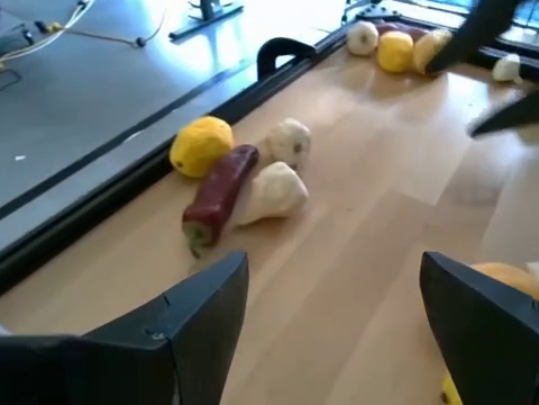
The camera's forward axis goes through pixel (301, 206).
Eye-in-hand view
Provide the 3D position vector of the yellow lemon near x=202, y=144 in the camera's frame, axes x right, y down, z forward, in millimetres. Answer: [-92, -57, 337]
Could you estimate how far the whitish garlic bulb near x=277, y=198 is from the gripper's fingertips in each direction? Please give signed x, y, z in millimetres, where the axes are x right, y down, z forward. Answer: [-30, -25, 194]
